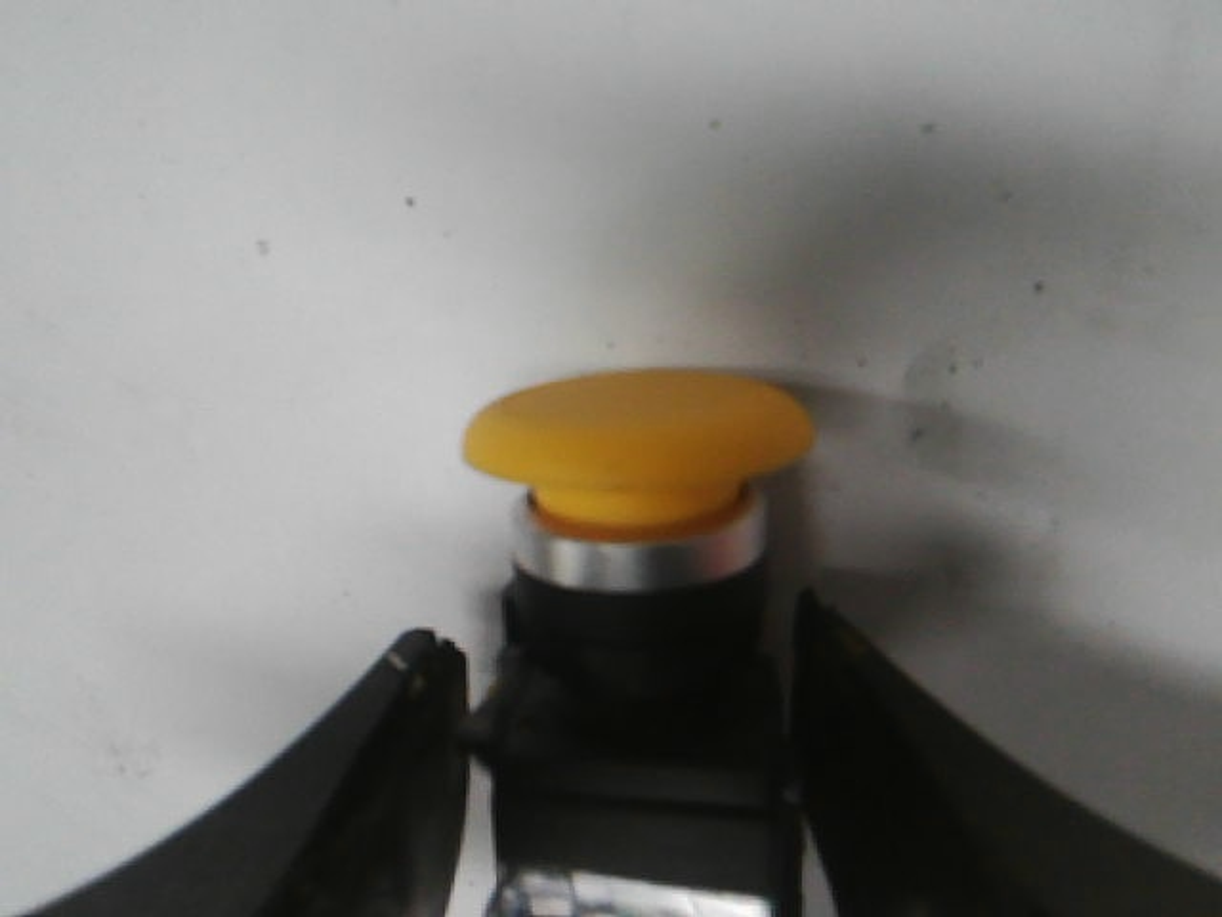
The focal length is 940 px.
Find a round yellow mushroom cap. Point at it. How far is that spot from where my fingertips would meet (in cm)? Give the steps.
Where the fingertips would meet: pixel (628, 694), depth ≈ 11.7 cm
Round yellow mushroom cap: pixel (638, 449), depth ≈ 9.4 cm
Ahead = object depth - fingertip depth = 9.4 - 11.7 = -2.3 cm
Right of the fingertips ≈ 0.0 cm
Down from the fingertips ≈ -3.1 cm
Total distance = sqrt(ahead^2 + right^2 + down^2) = sqrt((-2.3)^2 + 0.0^2 + (-3.1)^2) = 3.9 cm
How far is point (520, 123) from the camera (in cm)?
12.2
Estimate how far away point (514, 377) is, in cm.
12.9
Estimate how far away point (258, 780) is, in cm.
8.1
